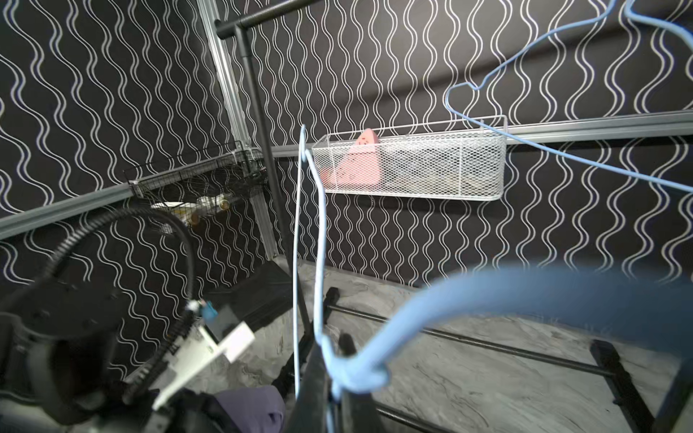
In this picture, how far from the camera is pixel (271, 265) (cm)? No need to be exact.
82 cm.

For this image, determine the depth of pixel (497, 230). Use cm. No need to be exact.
60 cm.

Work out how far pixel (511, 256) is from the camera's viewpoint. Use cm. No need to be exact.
61 cm.

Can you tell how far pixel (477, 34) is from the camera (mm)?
482 mm.

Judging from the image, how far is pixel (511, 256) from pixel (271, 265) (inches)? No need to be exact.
27 in.

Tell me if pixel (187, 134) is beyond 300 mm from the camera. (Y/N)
Y.

